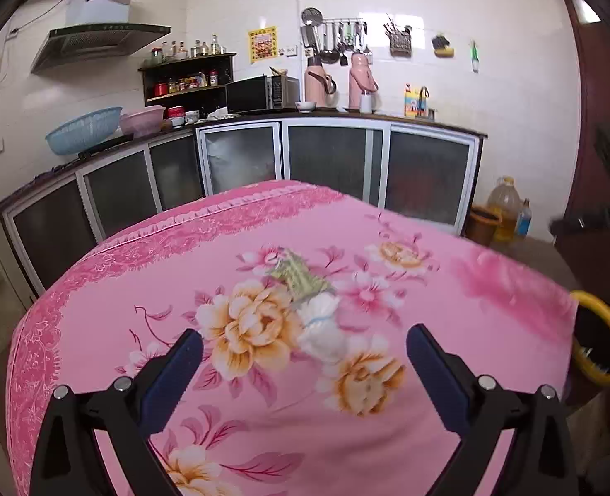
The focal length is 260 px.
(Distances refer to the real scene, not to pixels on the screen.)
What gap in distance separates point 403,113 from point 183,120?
1.788m

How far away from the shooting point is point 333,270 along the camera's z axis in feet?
1.217

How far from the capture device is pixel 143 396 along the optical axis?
5.9 cm

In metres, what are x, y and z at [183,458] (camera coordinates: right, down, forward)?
(-0.100, 0.171, 0.138)

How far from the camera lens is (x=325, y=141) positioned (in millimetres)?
1329

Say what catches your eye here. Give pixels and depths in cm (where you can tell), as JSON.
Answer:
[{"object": "pink floral tablecloth", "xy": [450, 320], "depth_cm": 27.3}, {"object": "yellow-rimmed black bin", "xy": [605, 341]}, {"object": "crumpled white tissue", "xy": [320, 327], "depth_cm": 23.8}, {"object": "blue basket", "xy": [83, 130]}, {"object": "greenish-yellow wrapper", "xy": [297, 276], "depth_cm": 31.1}]

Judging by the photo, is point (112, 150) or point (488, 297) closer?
point (488, 297)

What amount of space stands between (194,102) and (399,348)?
254.6 centimetres

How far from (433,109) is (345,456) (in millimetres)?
1952

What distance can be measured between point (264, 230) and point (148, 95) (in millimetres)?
2059

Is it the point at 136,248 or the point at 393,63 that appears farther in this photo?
the point at 393,63

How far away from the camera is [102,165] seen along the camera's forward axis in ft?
3.126

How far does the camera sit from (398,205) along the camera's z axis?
1.388 meters

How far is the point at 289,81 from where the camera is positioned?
59.03 inches

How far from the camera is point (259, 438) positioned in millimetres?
164

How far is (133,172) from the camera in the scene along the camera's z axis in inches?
45.75

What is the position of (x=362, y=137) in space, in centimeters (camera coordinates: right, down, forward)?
(30.8, -59.0, 125.0)
